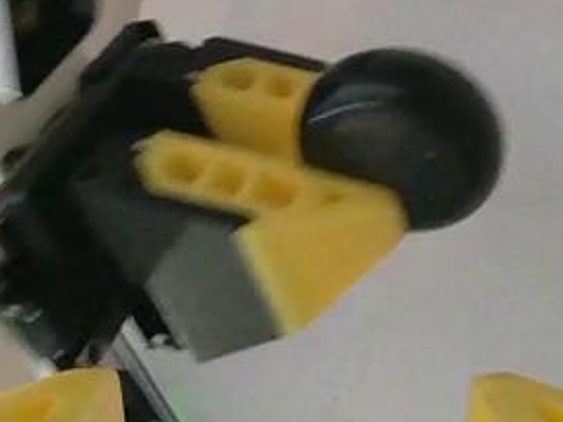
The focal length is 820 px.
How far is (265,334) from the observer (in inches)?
7.93

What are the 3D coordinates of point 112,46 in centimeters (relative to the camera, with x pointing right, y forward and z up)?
(-5.2, 24.6, 5.1)

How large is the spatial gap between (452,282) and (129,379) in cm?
35.9

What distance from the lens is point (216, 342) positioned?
0.211m

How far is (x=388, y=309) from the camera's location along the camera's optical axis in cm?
40.6

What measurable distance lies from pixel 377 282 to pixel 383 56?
0.238 metres

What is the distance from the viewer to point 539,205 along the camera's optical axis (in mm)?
331

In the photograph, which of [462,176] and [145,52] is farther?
[145,52]

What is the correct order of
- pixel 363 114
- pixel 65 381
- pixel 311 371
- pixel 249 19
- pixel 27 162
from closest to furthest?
1. pixel 65 381
2. pixel 363 114
3. pixel 27 162
4. pixel 311 371
5. pixel 249 19

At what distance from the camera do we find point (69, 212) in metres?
0.206

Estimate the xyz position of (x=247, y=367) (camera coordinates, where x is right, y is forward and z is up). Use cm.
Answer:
(-2.1, 51.5, -9.5)

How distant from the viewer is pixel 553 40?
328mm

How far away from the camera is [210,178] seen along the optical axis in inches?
7.55

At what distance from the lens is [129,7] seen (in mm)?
774

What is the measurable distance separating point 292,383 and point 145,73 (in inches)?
11.23

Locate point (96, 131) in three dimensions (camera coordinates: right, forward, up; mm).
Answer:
(-49, 216, 21)

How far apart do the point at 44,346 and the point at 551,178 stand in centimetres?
20.9

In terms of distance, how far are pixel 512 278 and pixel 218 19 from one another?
327 millimetres

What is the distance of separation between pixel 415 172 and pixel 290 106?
4.3cm

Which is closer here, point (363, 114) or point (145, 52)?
point (363, 114)

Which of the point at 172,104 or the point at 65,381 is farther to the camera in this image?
the point at 172,104

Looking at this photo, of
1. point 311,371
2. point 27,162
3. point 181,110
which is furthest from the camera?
point 311,371

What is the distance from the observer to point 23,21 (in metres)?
0.176
